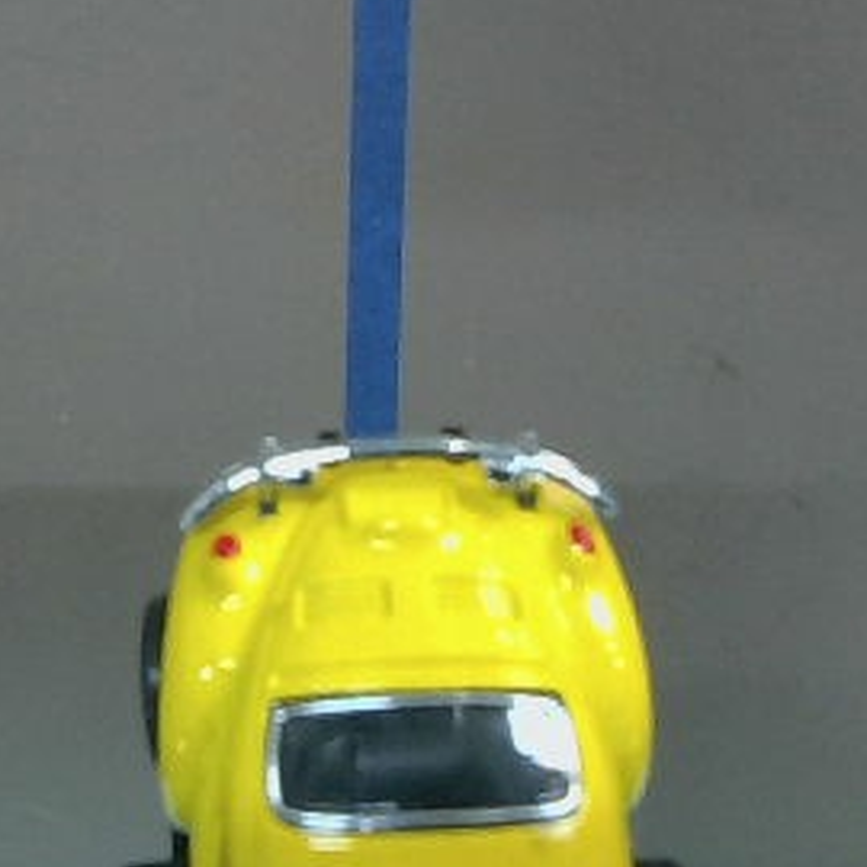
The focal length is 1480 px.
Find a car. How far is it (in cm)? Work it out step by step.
Position in the image: (399, 701)
Endpoints: (168, 807), (630, 807)
Span in the image = 630 - 168 = 462 px
Real span ≈ 4.2 cm
Depth = focal length * real span / span in the image = 1480 * 4.2 / 462 = 13.5 cm
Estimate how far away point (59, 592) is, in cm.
28.7
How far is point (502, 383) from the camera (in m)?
0.281
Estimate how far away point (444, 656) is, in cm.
12.8
